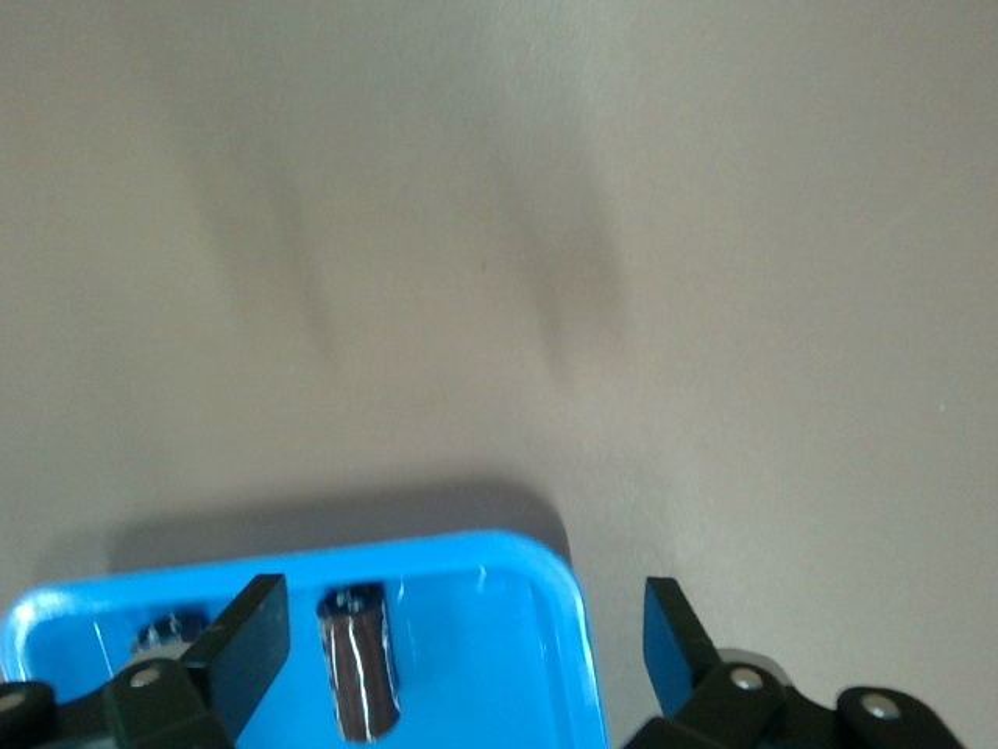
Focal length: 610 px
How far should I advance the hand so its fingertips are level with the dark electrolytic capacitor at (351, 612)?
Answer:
Still 8.5cm.
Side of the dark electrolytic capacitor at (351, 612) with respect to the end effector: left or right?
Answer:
Confirmed: left.
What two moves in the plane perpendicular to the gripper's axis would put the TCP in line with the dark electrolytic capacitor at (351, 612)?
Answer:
It's 5.4cm to the left and 4.2cm down in the gripper's frame.
